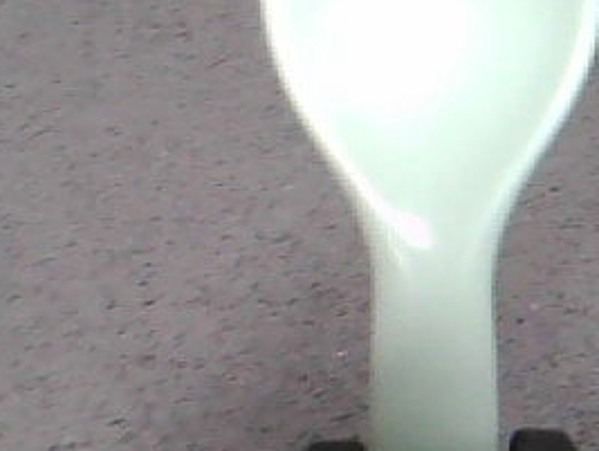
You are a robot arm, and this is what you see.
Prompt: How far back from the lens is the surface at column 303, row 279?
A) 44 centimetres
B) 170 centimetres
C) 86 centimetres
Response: A) 44 centimetres

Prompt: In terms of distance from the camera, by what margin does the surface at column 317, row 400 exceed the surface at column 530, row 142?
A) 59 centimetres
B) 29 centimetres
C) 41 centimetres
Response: B) 29 centimetres

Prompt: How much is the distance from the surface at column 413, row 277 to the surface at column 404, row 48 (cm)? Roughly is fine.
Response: 3 centimetres

